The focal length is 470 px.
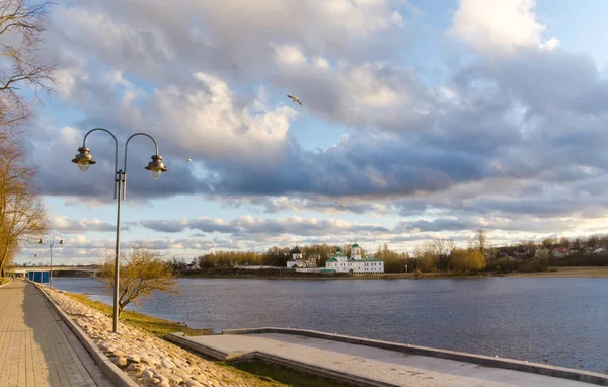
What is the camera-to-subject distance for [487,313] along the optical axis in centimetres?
4588

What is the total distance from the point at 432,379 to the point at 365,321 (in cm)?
2537

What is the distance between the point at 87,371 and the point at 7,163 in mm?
20913

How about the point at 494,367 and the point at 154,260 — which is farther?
the point at 154,260

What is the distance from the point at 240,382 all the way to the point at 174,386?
16.4 feet

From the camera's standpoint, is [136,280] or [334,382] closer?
[334,382]

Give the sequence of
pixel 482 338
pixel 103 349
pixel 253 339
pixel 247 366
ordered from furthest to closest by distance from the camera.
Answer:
pixel 482 338 > pixel 253 339 > pixel 247 366 > pixel 103 349

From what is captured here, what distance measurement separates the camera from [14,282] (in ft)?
242

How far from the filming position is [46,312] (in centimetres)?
2548

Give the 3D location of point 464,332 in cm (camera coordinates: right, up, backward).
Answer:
(1147, -995, -3391)

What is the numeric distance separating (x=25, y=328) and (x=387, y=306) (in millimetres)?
42547

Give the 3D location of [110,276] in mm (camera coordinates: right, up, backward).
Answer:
(-14173, -6063, -34844)

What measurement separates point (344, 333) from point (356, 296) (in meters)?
43.2

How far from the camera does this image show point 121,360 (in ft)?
39.1

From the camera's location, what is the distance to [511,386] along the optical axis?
14.5 metres

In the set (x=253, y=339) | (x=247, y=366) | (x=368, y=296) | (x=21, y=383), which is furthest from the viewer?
(x=368, y=296)

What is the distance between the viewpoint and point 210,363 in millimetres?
18609

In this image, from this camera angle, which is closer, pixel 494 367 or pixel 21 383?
pixel 21 383

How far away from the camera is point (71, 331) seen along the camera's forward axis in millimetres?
17781

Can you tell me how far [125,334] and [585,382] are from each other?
53.2 ft

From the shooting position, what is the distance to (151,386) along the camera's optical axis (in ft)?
33.6

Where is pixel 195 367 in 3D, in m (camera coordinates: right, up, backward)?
(-3.51, -5.60, -15.29)

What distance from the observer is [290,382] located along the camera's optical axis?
651 inches
